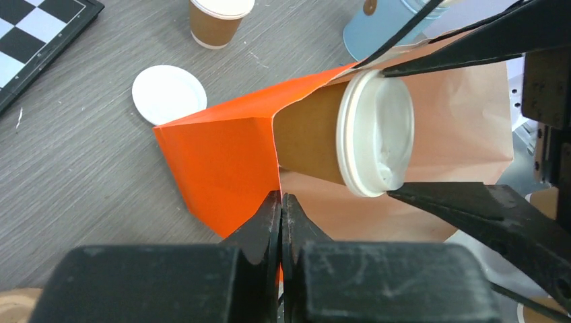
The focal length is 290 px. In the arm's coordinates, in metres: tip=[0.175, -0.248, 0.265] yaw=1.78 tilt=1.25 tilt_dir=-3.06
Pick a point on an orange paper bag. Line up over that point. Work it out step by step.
Orange paper bag: at (222, 161)
Spot straight below the gripper: (212, 240)
Error right in the picture ≈ -0.024 m (as if seen from straight overhead; perspective puts the point's pixel right of the landing spot)
Error up in the picture ≈ 0.032 m
Picture right, in the arm's axes = (cos(yaw), sin(yaw)) = (cos(1.78), sin(1.78)) = (-0.208, 0.978)
Picture up, in the arm's axes = (-sin(yaw), cos(yaw)) = (-0.978, -0.208)
Move = error right · picture right + error up · picture up = -0.024 · (-0.208, 0.978) + 0.032 · (-0.978, -0.208) = (-0.026, -0.030) m
Target = tip + move = (0.175, -0.248) + (-0.026, -0.030) = (0.149, -0.278) m
Length of the move = √((-0.026)² + (-0.030)²) = 0.040 m
Lined up already (within 0.02 m)? 0.040 ≥ 0.02, so no
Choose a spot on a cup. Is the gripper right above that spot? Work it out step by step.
Cup: at (310, 145)
Spot straight below the gripper: (212, 240)
Error right in the picture ≈ 0.034 m
Error up in the picture ≈ 0.048 m
Picture right, in the arm's axes = (cos(yaw), sin(yaw)) = (cos(1.78), sin(1.78)) = (-0.208, 0.978)
Picture up, in the arm's axes = (-sin(yaw), cos(yaw)) = (-0.978, -0.208)
Move = error right · picture right + error up · picture up = 0.034 · (-0.208, 0.978) + 0.048 · (-0.978, -0.208) = (-0.054, 0.023) m
Target = tip + move = (0.175, -0.248) + (-0.054, 0.023) = (0.121, -0.225) m
Length of the move = √((-0.054)² + 0.023²) = 0.059 m
Lined up (within 0.02 m)? 0.059 ≥ 0.02, so no
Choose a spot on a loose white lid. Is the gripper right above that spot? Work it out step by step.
Loose white lid: at (168, 94)
Spot straight below the gripper: (212, 240)
Error right in the picture ≈ -0.075 m
Error up in the picture ≈ 0.185 m
Picture right, in the arm's axes = (cos(yaw), sin(yaw)) = (cos(1.78), sin(1.78)) = (-0.208, 0.978)
Picture up, in the arm's axes = (-sin(yaw), cos(yaw)) = (-0.978, -0.208)
Move = error right · picture right + error up · picture up = -0.075 · (-0.208, 0.978) + 0.185 · (-0.978, -0.208) = (-0.165, -0.112) m
Target = tip + move = (0.175, -0.248) + (-0.165, -0.112) = (0.010, -0.360) m
Length of the move = √((-0.165)² + (-0.112)²) = 0.199 m
Lined up (within 0.02 m)? 0.199 ≥ 0.02, so no
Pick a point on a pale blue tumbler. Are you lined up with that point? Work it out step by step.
Pale blue tumbler: at (384, 27)
Spot straight below the gripper: (212, 240)
Error right in the picture ≈ 0.236 m
Error up in the picture ≈ 0.339 m
Picture right, in the arm's axes = (cos(yaw), sin(yaw)) = (cos(1.78), sin(1.78)) = (-0.208, 0.978)
Picture up, in the arm's axes = (-sin(yaw), cos(yaw)) = (-0.978, -0.208)
Move = error right · picture right + error up · picture up = 0.236 · (-0.208, 0.978) + 0.339 · (-0.978, -0.208) = (-0.381, 0.160) m
Target = tip + move = (0.175, -0.248) + (-0.381, 0.160) = (-0.206, -0.088) m
Length of the move = √((-0.381)² + 0.160²) = 0.413 m
Lined up (within 0.02 m)? 0.413 ≥ 0.02, so no
